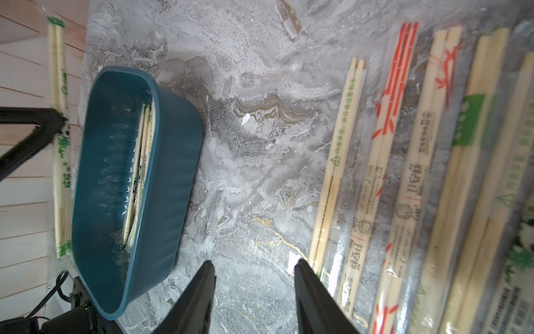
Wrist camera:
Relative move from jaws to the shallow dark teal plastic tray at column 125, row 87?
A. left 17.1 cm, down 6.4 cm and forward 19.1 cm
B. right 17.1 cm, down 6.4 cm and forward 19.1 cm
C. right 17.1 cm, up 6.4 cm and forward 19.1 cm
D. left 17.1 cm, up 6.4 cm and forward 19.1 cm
D
